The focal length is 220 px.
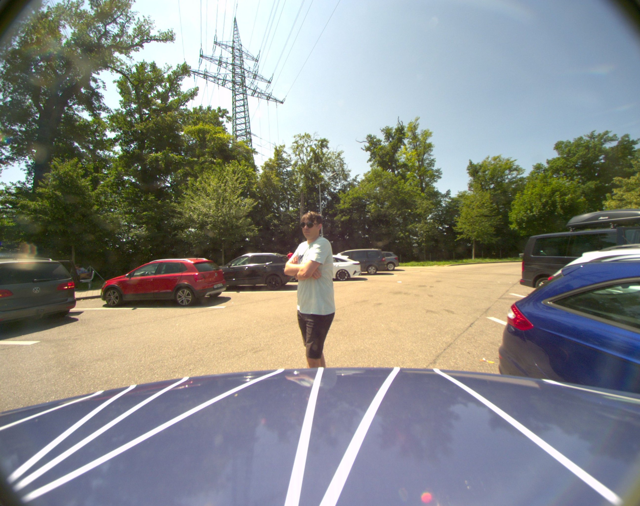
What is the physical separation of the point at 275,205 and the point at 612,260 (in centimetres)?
2435

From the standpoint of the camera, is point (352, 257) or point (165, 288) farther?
point (352, 257)

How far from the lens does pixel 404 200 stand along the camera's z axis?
91.4 ft

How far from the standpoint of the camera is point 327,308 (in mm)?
2065

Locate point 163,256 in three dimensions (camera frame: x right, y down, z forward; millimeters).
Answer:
(-14220, 68, 20265)

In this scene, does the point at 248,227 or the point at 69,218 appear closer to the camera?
the point at 69,218

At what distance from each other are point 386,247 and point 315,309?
95.9 feet

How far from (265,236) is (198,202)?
668 cm

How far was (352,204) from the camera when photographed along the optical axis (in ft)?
89.9

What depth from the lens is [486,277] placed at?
12.6 meters

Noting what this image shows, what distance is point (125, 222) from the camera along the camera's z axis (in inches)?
839

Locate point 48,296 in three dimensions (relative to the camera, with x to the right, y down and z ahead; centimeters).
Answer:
(-653, 98, 537)

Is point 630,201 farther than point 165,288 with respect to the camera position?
Yes

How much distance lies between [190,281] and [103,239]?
11.0 m

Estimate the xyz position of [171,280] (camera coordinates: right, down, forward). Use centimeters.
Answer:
(-460, 76, 690)

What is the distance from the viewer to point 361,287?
33.6 ft

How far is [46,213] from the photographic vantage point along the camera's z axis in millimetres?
11344

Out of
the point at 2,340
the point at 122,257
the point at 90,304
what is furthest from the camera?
the point at 122,257

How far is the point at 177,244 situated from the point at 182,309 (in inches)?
660

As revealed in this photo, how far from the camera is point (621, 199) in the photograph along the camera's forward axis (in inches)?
566

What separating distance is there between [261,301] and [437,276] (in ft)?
35.9

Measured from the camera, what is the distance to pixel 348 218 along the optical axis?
25.5m

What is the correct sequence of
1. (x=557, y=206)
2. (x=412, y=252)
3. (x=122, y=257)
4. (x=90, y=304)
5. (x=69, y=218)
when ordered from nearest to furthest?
1. (x=90, y=304)
2. (x=69, y=218)
3. (x=122, y=257)
4. (x=557, y=206)
5. (x=412, y=252)
